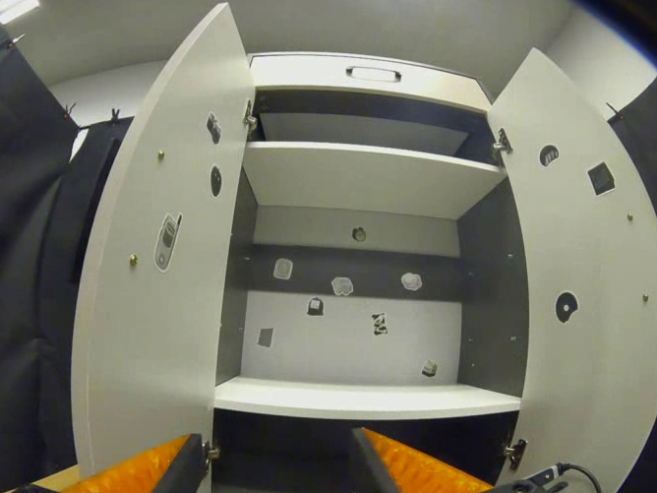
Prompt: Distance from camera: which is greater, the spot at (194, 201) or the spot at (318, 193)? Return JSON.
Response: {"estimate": "spot at (318, 193)"}

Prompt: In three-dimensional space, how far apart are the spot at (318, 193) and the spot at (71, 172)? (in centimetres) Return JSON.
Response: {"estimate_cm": 88.1}

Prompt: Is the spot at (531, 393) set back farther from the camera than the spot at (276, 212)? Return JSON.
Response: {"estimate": false}

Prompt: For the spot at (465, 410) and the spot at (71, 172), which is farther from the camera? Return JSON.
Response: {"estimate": "spot at (71, 172)"}

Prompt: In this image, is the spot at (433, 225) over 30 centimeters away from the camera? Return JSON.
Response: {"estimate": true}

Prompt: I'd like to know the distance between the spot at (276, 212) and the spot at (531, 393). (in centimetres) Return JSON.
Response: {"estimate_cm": 68.8}

